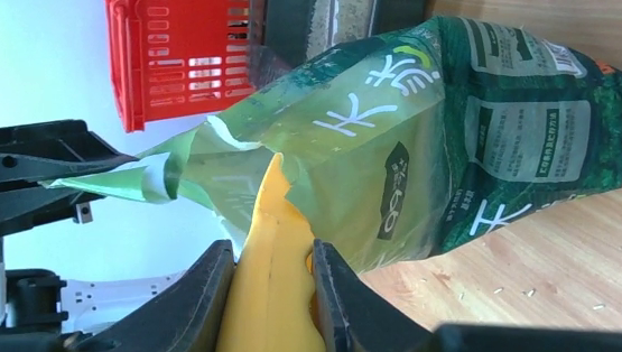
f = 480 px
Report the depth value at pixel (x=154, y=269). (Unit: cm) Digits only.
106.4
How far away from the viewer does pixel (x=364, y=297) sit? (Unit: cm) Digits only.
9.5
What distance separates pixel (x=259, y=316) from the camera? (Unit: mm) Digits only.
99
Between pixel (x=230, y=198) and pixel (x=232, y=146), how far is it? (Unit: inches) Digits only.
1.0
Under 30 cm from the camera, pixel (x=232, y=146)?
Yes
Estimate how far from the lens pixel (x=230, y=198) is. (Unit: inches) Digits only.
8.3
